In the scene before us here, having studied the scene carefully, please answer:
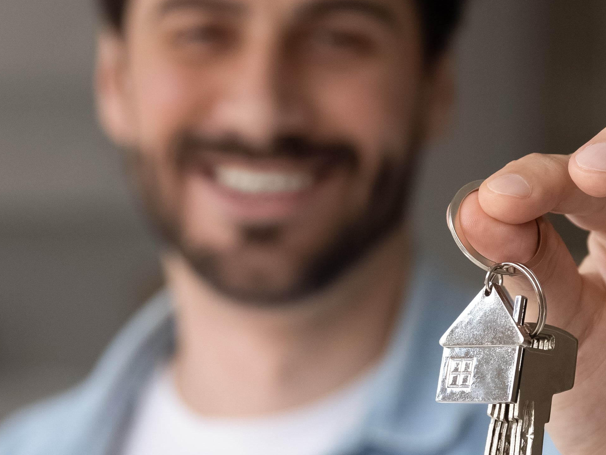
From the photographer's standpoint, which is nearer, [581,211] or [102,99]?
[581,211]

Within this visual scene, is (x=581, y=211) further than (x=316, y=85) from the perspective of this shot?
No

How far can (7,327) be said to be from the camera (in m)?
5.81

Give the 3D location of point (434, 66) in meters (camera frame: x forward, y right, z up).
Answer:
(1.33, 0.10, 0.12)

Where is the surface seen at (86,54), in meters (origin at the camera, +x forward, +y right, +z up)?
(5.26, -0.65, 0.52)

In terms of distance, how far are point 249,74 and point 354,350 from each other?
9.1 inches

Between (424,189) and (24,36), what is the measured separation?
1487 millimetres

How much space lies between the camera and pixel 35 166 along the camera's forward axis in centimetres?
536

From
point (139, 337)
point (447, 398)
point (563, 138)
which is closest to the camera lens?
point (447, 398)

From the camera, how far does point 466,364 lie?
627mm

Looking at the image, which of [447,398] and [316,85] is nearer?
[447,398]

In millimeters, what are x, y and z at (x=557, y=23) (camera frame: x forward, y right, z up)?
(5924, 862, 689)

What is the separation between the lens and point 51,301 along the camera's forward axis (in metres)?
5.86

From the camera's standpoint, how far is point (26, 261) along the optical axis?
19.1ft

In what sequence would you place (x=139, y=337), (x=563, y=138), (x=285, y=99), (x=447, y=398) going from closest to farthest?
(x=447, y=398) < (x=285, y=99) < (x=139, y=337) < (x=563, y=138)

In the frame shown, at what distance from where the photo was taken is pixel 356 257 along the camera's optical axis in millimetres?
1251

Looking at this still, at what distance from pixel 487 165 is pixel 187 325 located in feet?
15.8

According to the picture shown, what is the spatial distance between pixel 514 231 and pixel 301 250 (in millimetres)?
605

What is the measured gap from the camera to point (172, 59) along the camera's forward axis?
126 cm

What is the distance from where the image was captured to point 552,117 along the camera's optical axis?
590cm

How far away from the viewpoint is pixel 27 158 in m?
5.36

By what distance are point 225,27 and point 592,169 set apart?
662 mm

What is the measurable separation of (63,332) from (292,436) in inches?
185
